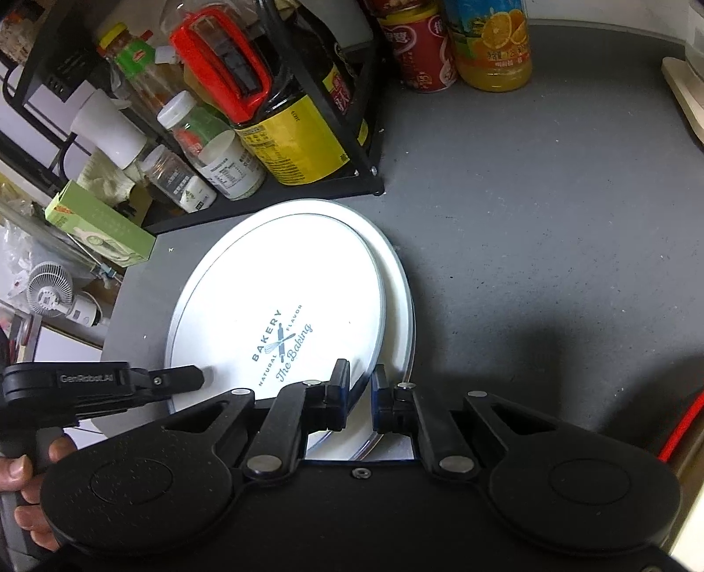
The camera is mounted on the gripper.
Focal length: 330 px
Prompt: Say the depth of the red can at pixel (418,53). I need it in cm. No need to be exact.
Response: Around 26 cm.

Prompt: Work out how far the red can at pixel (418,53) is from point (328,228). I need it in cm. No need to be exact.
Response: Around 22 cm.

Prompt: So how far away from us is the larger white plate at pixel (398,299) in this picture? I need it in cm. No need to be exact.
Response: Around 17 cm.

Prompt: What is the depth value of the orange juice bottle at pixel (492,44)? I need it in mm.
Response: Around 213 mm.

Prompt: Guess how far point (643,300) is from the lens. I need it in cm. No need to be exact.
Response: Around 15 cm.

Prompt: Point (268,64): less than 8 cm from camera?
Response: No.

